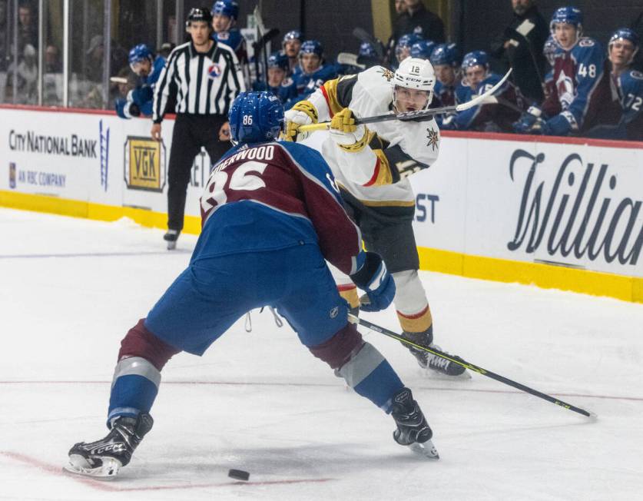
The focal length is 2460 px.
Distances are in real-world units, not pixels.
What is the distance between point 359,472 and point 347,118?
1906 millimetres

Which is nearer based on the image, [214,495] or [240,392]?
[214,495]

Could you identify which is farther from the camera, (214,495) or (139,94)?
(139,94)

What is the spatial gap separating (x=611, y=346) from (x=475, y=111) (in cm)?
506

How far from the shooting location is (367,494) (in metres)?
6.08

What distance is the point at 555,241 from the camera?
13164 mm

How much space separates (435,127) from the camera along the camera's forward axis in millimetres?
8758

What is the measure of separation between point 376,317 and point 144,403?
5580 mm

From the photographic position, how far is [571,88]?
14.5m

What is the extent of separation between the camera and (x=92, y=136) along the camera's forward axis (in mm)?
19562

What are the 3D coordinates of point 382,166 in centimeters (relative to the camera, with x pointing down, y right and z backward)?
(-29, 21, -847)

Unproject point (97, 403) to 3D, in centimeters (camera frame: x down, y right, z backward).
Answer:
(49, -72, -792)

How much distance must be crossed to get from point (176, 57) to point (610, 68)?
3320 millimetres

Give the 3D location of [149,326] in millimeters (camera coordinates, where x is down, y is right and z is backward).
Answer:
(194, -440, -6281)

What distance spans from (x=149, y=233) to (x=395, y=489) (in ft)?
38.6

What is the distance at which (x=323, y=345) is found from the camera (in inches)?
256

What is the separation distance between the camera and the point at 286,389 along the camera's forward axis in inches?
334

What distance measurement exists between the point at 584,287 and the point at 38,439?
6340mm

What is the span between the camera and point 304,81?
58.4ft

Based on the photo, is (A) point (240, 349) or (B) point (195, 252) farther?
(A) point (240, 349)

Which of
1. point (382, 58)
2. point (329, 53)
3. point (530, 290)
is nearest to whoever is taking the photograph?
point (530, 290)

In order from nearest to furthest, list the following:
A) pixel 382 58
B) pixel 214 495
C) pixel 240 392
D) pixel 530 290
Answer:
pixel 214 495, pixel 240 392, pixel 530 290, pixel 382 58

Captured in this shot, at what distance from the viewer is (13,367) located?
895 centimetres
